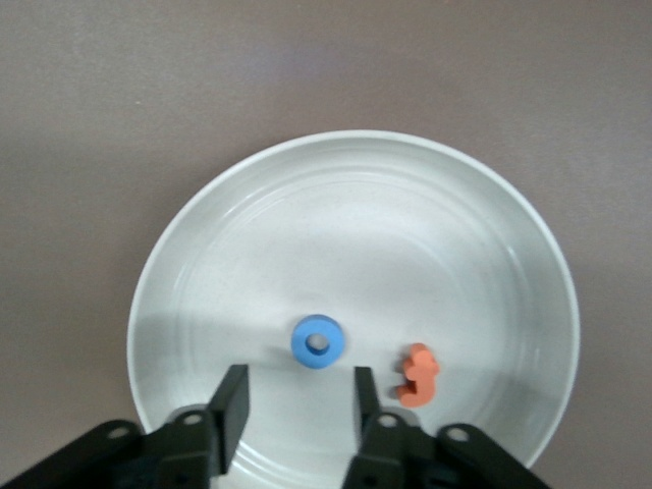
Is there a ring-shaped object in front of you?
Yes, there is.

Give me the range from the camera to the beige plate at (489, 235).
About 18 centimetres.

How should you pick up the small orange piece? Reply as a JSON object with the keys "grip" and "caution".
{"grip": "close the fingers gently on its opposite sides", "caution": "avoid pressing down on or knocking the dish"}

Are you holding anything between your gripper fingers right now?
No, nothing.

